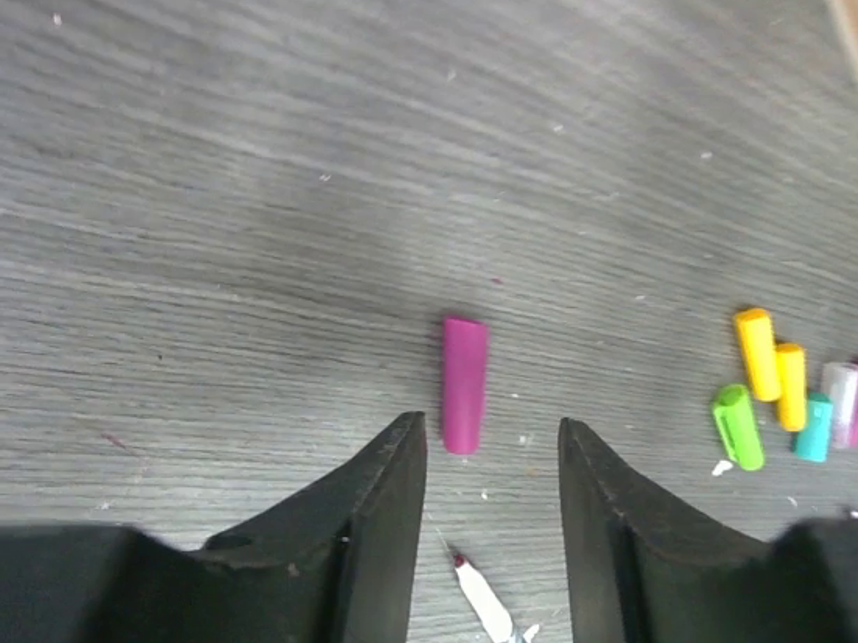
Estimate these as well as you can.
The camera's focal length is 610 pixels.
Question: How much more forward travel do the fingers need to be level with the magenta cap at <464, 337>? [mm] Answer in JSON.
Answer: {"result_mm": 31}

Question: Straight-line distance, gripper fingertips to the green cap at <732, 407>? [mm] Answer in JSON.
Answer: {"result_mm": 129}

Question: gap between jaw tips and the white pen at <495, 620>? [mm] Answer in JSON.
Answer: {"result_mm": 99}

